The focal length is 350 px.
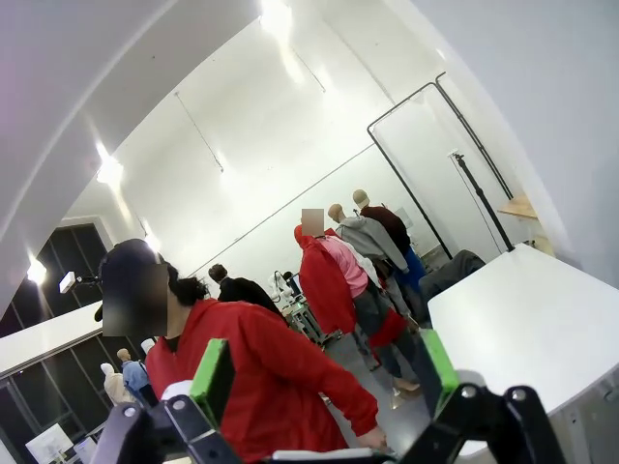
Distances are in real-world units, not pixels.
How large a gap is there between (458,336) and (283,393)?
677 mm

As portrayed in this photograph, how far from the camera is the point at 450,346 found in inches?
44.18

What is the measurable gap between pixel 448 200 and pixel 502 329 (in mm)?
2802

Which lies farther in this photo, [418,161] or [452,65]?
[418,161]

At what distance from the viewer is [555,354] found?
2.281 ft

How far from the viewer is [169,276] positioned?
0.90m

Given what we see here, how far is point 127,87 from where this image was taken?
4.830ft

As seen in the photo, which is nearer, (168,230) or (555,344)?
(555,344)

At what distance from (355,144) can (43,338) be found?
6.64 m

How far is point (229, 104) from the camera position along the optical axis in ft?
19.16

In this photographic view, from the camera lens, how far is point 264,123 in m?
5.83

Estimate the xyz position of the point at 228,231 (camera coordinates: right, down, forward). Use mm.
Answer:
(-1447, -167, 6130)

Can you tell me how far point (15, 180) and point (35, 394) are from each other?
5.49 m

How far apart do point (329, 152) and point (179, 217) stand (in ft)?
9.89

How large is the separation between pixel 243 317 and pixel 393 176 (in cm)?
526.0

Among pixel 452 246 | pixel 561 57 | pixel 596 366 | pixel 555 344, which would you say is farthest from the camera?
pixel 452 246

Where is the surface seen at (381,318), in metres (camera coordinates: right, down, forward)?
(0.542, 0.585, 2.542)

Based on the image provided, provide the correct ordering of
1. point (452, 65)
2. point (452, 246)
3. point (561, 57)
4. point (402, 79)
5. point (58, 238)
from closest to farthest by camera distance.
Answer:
1. point (561, 57)
2. point (452, 65)
3. point (452, 246)
4. point (402, 79)
5. point (58, 238)

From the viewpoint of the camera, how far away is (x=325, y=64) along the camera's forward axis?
5583 mm

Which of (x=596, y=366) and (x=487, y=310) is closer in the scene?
(x=596, y=366)

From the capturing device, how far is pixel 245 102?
19.064ft

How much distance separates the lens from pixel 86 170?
177.4 centimetres

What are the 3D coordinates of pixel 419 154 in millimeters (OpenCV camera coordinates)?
(1189, -939, 3571)
